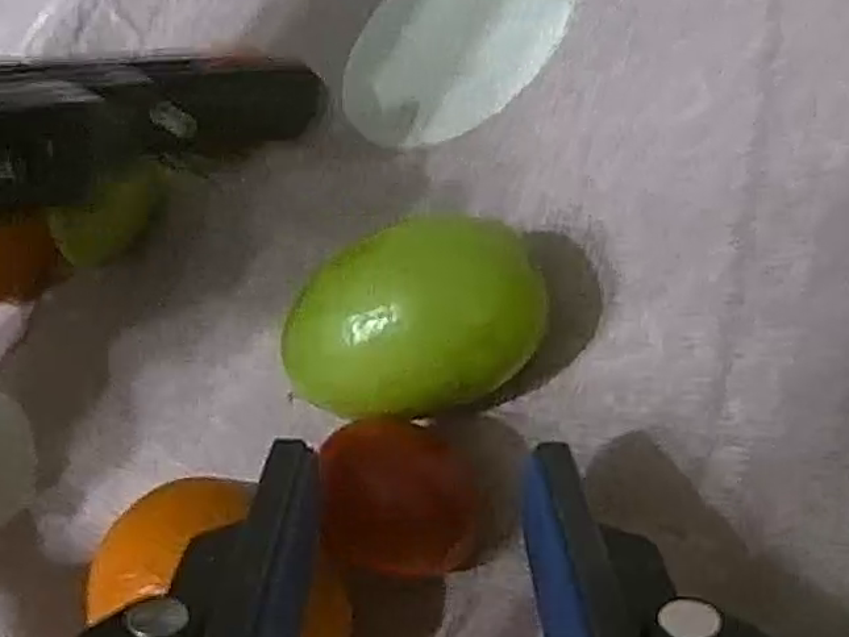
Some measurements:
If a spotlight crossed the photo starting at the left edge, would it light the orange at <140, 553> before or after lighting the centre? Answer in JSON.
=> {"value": "before"}
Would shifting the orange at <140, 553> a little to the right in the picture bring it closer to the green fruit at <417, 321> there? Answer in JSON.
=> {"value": "yes"}
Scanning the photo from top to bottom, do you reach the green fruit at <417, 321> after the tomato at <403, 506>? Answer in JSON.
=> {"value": "no"}
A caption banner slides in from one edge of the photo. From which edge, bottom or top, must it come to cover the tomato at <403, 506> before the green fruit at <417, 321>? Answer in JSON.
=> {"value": "bottom"}
